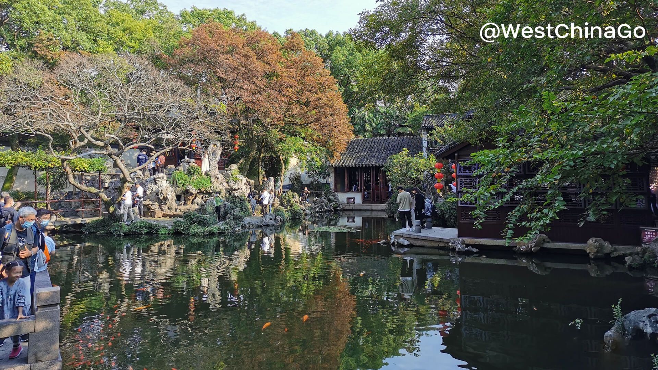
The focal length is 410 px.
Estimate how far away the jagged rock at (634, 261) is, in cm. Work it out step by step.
Opposite edges: (625, 261), (644, 261)
Actual size: about 36.7 cm
Size in pixels = 644 - 625 = 19 px
Depth = focal length * actual size / size in pixels = 410 * 36.7 / 19 = 791.9 cm
